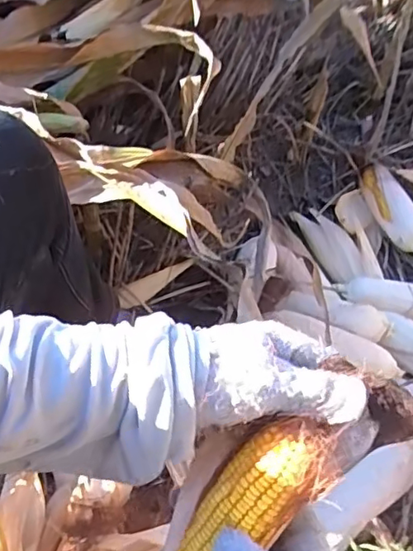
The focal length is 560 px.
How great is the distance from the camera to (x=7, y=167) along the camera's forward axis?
1.371 ft

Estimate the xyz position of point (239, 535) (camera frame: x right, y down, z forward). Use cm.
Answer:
(1.9, 15.8, 33.7)

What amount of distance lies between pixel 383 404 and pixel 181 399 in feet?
0.411

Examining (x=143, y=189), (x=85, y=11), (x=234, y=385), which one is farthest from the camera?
(x=85, y=11)

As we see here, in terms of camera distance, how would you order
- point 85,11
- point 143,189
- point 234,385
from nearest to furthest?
point 234,385 → point 143,189 → point 85,11

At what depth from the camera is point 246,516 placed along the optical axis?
346mm

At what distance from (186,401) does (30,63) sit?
1.886 ft

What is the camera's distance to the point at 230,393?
13.14 inches

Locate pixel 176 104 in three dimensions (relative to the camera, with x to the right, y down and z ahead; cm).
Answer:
(-5.0, -25.3, 85.9)

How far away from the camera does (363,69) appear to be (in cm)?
120.1

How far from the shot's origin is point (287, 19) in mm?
919

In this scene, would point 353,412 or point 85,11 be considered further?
point 85,11

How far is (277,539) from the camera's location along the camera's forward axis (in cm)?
35.5

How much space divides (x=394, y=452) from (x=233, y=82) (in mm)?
579

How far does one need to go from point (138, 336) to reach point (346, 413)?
132mm

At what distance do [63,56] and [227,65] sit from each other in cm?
25.0

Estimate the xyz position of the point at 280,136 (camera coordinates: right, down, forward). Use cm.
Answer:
(13.1, -25.6, 110.1)

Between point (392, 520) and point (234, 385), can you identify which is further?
point (392, 520)

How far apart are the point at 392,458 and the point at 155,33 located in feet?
2.140

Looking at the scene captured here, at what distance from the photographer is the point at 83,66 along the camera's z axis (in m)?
0.787

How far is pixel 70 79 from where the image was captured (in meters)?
0.801

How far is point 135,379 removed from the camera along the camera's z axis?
0.332 metres
